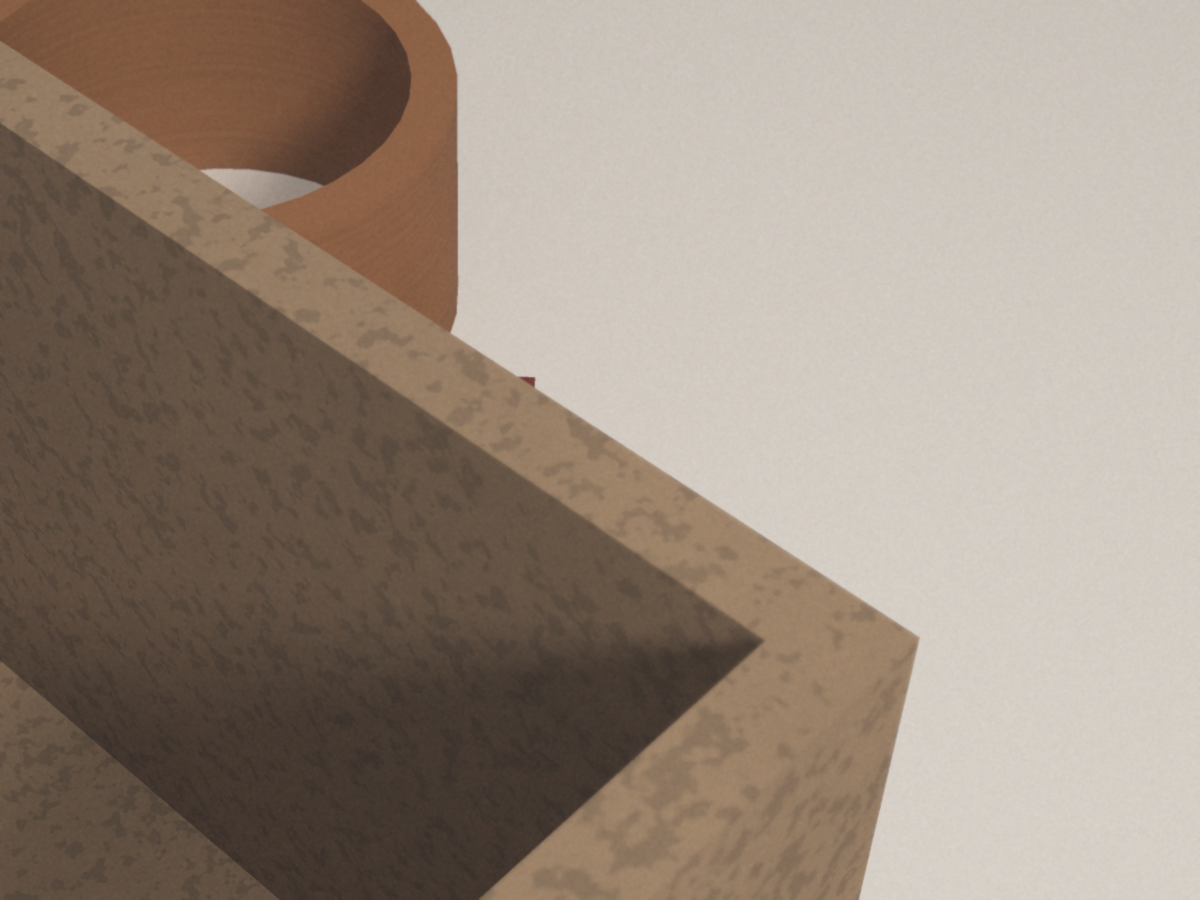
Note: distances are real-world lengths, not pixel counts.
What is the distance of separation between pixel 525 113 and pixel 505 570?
0.804 ft

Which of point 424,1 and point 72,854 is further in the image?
point 424,1

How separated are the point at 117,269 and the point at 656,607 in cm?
7.7

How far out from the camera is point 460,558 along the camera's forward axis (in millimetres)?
215

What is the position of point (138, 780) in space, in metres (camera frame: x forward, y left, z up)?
(0.314, 0.068, -0.049)

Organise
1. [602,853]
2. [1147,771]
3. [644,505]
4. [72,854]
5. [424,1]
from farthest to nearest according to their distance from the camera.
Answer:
[424,1] → [1147,771] → [72,854] → [644,505] → [602,853]

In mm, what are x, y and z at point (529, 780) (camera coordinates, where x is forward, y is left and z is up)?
(230, 8, -36)

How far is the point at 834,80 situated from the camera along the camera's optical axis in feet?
1.489

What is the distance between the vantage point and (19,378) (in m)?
0.267

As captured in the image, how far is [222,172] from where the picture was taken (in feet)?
1.385

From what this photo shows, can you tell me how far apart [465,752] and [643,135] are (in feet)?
0.737

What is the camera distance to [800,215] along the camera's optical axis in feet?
1.380

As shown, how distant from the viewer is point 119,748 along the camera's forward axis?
31.3 cm

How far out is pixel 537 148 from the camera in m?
0.432

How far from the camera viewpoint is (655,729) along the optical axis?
0.206 metres

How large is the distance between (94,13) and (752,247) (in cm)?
13.1

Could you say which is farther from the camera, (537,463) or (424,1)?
(424,1)

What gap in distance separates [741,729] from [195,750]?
0.134 meters

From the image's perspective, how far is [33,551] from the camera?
0.295m

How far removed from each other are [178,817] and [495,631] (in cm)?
11.1

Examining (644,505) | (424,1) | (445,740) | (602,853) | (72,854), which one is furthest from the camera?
(424,1)

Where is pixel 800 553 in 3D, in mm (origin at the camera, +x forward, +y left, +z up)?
(356, -34, -17)
